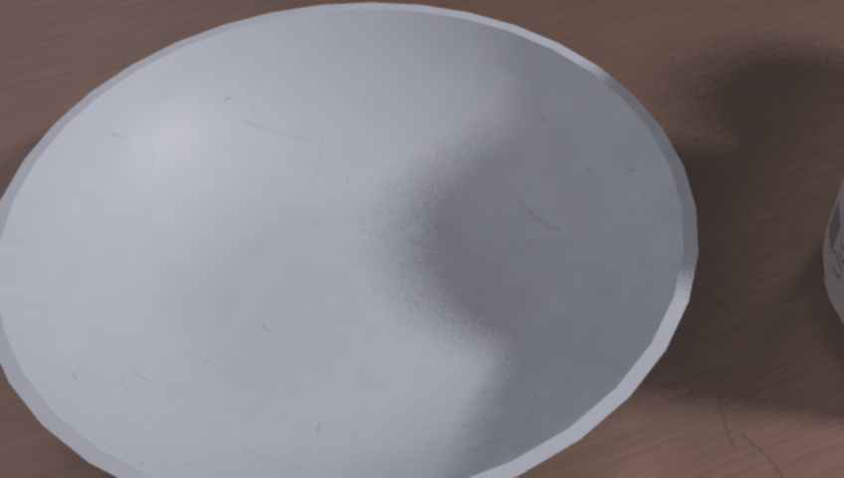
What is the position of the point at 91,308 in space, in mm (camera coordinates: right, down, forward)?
(-76, 16, 245)

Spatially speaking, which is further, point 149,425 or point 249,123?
point 249,123

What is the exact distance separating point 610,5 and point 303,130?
0.118 m

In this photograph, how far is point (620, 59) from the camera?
0.327 m

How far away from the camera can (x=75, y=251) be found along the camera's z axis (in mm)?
252

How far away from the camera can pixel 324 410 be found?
0.780 feet

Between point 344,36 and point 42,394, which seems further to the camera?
point 344,36

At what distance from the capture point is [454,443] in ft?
0.738

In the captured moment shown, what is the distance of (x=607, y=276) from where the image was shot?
24.6cm

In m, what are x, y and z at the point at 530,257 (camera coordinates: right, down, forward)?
(0.027, 0.005, 0.264)

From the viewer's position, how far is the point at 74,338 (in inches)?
9.25

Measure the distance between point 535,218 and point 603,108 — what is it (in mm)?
32

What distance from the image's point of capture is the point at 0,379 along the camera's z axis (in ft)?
0.826

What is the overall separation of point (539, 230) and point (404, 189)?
0.131ft

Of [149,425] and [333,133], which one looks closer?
[149,425]

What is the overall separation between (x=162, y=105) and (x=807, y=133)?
0.177 meters

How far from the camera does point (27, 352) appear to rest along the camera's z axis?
21.7 cm
